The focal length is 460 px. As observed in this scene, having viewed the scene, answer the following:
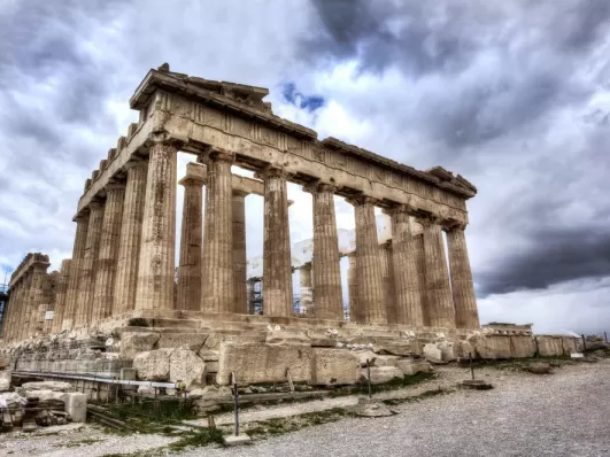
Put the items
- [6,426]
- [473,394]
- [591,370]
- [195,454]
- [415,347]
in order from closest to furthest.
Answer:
[195,454] → [6,426] → [473,394] → [591,370] → [415,347]

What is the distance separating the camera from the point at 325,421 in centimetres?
811

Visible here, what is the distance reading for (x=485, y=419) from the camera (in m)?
7.60

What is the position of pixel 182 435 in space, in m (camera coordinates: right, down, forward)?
(-1.90, 3.20, 7.06)

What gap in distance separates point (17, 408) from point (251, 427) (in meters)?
4.36

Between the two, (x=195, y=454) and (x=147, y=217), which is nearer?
(x=195, y=454)

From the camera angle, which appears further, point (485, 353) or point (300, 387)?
point (485, 353)

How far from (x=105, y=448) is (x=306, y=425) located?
125 inches

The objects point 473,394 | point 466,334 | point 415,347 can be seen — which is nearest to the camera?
point 473,394

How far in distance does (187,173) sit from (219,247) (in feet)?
19.2

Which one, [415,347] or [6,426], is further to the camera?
[415,347]

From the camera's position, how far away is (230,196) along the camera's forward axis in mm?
19613

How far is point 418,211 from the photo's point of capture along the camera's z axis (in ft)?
94.6

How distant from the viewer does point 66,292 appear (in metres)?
26.8

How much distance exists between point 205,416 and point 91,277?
16.4m

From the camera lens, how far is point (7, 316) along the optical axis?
45396 millimetres

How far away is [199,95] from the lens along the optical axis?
1919cm

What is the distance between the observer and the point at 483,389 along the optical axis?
11125mm

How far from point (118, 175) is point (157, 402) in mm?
15163

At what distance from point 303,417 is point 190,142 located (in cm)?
1363

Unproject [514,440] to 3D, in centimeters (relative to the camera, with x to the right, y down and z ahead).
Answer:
(277, 281, 609)

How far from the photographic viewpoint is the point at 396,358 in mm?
14144

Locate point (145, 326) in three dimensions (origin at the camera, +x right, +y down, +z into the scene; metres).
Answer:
(-5.23, 3.21, 14.95)
